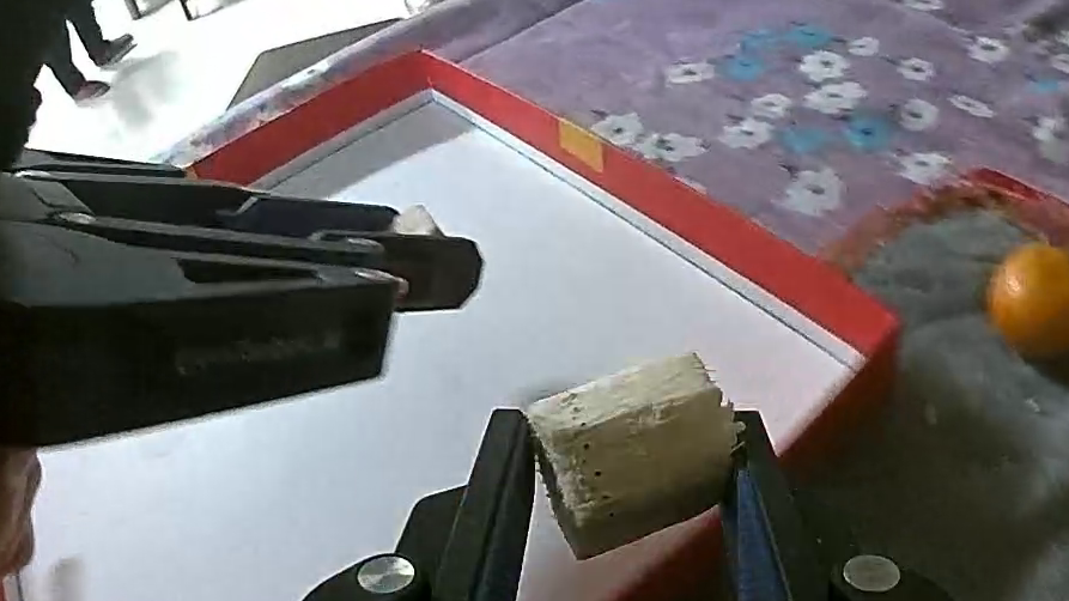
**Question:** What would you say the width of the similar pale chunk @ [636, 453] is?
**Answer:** Approx. 0.029 m

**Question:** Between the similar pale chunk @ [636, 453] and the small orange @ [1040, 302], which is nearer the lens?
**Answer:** The similar pale chunk

